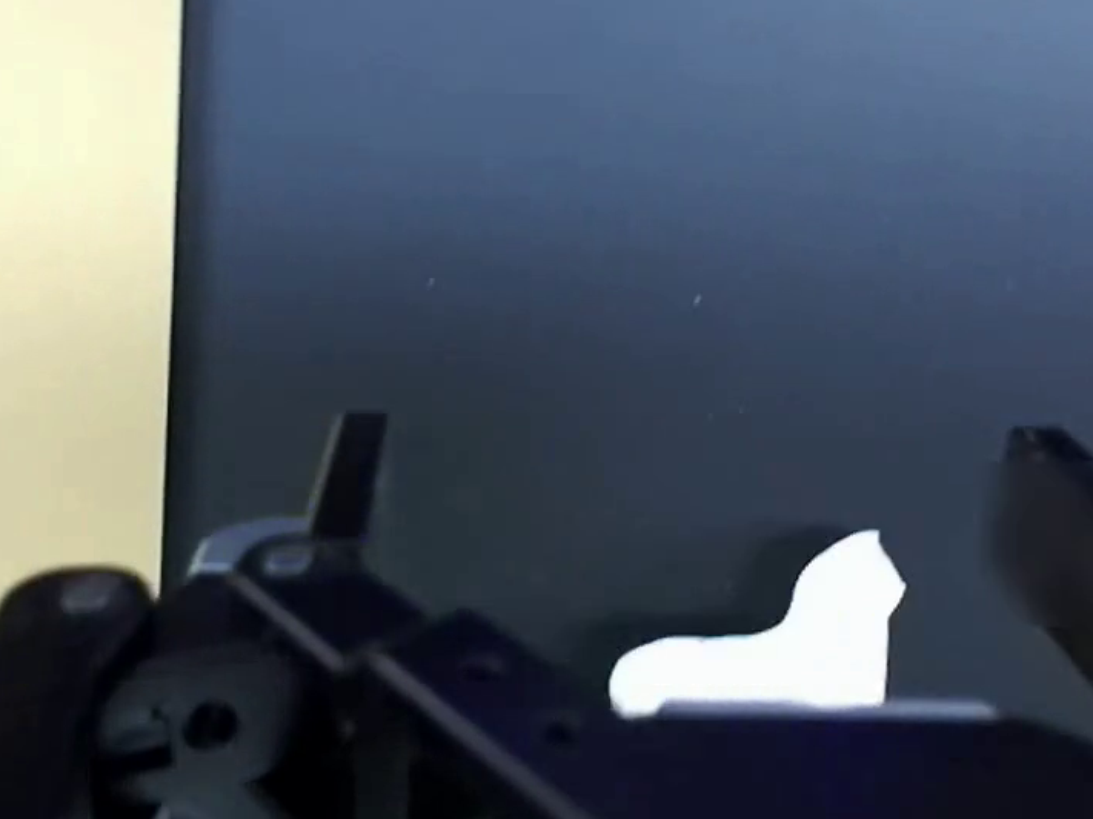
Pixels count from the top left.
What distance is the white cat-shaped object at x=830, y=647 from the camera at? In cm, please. roughly 54cm
